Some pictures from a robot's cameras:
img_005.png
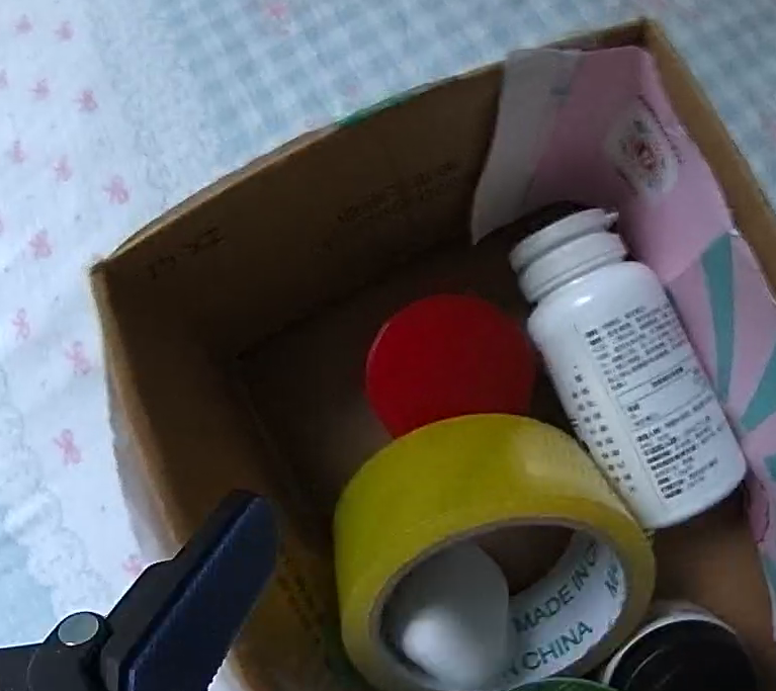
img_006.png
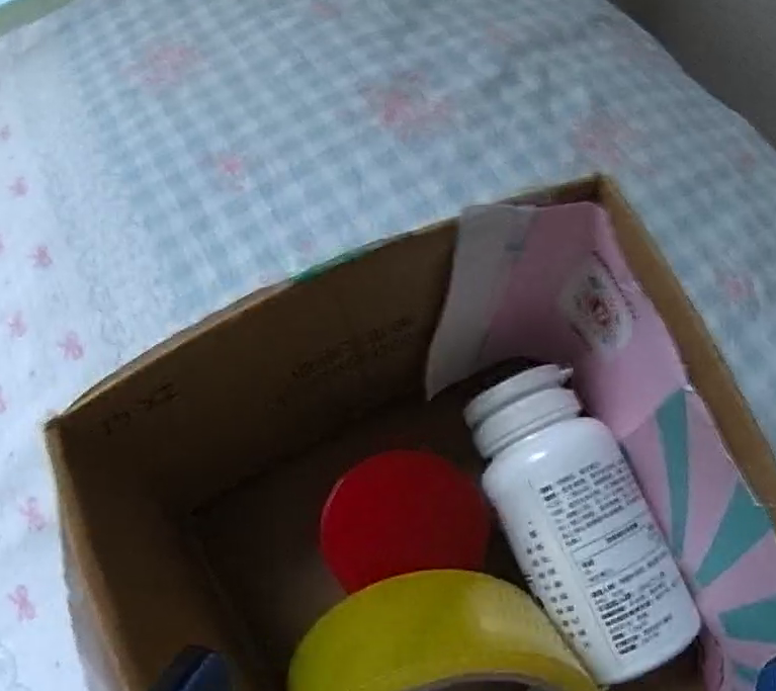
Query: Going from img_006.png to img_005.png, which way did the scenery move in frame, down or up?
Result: Up
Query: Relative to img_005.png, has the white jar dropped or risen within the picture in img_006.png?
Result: Dropped
